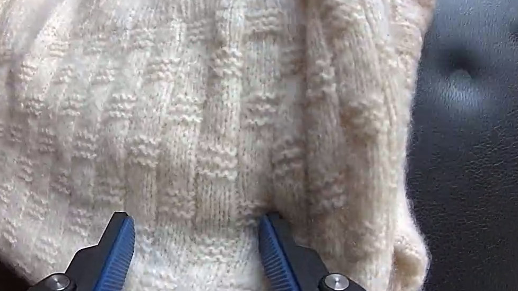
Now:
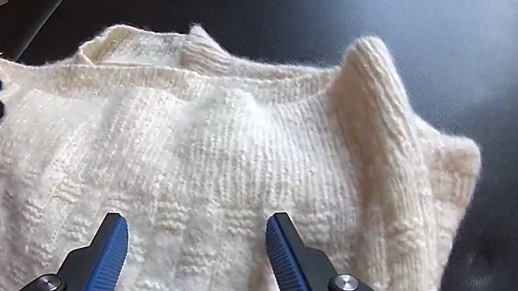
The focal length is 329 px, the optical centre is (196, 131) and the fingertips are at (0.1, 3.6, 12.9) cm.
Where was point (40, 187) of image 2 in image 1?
[32, 50]
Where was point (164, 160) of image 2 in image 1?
[136, 1]
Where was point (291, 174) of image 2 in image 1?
out of view
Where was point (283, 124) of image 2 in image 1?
out of view
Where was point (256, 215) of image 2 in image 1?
[212, 20]
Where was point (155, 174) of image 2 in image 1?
[128, 11]
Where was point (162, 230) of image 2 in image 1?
[132, 50]
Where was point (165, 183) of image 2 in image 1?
[137, 16]
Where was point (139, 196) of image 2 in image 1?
[115, 31]
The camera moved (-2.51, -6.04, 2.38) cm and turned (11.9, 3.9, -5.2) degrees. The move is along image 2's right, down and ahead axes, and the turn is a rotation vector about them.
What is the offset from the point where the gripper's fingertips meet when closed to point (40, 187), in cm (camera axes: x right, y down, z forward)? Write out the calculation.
In image 1: (32, 50)
Lens distortion: too large to triangulate
Depth ≈ 18.2 cm
Right of the camera ≈ -9.5 cm
Down from the camera ≈ 3.4 cm
Offset = (right, down, depth) - fingertips = (-9.5, 3.4, 18.2) - (0.1, 3.6, 12.9) = (-9.6, -0.2, 5.3) cm
Between the fingers? no
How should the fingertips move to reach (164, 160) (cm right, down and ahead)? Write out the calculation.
In image 1: (136, 1)
Lens distortion: too large to triangulate
Depth ≈ 17.5 cm
Right of the camera = (x - centre x) × depth / focal length = (164 - 196) × 17.5 / 329 = -1.7 cm
Down from the camera = (y - centre y) × depth / focal length = (160 - 131) × 17.5 / 329 = 1.5 cm
Offset = (right, down, depth) - fingertips = (-1.7, 1.5, 17.5) - (0.1, 3.6, 12.9) = (-1.8, -2.1, 4.6) cm
Between the fingers? no
